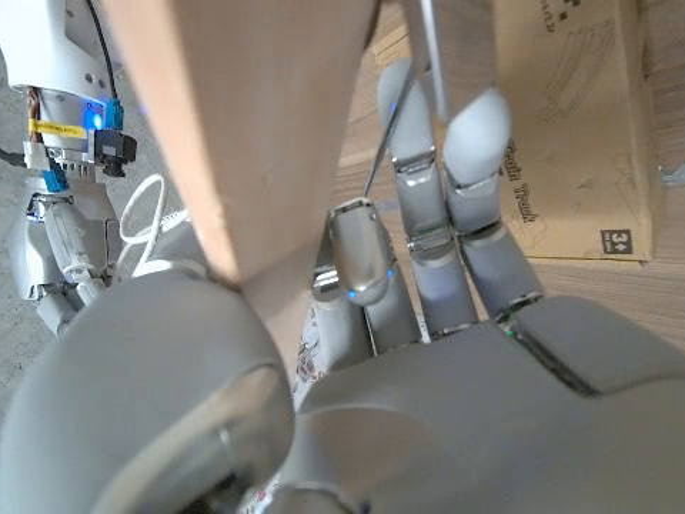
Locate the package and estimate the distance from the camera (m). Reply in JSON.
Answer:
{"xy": [572, 126], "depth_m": 0.191}

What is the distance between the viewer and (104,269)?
317mm

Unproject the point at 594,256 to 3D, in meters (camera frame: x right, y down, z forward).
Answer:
(0.196, 0.000, 0.237)

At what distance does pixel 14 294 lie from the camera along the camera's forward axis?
0.667 m

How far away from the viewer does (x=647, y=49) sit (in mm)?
194

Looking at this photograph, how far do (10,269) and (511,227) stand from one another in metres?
0.896

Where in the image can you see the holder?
(247,129)

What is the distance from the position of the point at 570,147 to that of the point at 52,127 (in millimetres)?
412

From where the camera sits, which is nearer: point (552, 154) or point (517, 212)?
point (552, 154)

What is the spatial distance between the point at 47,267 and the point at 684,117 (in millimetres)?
521

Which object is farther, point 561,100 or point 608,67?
point 561,100

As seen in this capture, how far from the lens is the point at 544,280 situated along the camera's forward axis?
375mm

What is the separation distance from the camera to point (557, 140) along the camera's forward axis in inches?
7.94

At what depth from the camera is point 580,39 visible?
0.163 m

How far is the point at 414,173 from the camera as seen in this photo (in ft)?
0.344

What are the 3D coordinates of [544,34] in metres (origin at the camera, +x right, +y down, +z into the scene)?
(0.110, -0.111, 0.171)

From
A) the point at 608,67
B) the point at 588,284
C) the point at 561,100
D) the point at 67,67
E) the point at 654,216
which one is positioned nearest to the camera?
the point at 608,67

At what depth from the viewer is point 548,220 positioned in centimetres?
24.3

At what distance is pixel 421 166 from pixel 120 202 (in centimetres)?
84.6
